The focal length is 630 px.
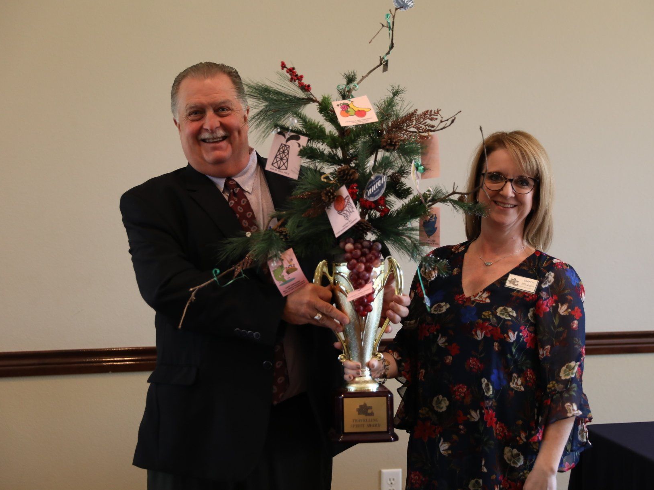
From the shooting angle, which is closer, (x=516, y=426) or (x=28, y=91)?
(x=516, y=426)

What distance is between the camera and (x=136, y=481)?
2.54 meters

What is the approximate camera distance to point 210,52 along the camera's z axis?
101 inches

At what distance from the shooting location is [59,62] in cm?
248

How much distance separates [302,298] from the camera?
138 cm

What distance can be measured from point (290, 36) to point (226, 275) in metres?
1.51

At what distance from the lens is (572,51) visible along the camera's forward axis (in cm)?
280

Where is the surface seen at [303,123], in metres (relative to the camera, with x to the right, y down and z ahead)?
(-0.05, -0.28, 1.44)

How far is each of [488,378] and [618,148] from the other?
1.81 metres

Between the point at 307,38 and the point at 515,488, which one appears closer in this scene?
the point at 515,488

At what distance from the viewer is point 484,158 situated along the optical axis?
163cm

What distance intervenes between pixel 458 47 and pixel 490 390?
5.73ft

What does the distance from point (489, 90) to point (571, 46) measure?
44 cm

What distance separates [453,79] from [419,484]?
70.1 inches

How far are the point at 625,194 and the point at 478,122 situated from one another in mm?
774

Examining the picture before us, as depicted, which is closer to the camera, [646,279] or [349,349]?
[349,349]

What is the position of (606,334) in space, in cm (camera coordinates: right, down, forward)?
(127, 41, 281)

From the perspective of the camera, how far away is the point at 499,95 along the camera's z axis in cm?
275

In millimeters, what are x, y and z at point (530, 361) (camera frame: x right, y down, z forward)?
(486, 278, 1484)

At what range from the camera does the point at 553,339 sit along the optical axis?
145 centimetres

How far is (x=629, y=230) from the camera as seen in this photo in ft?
9.31
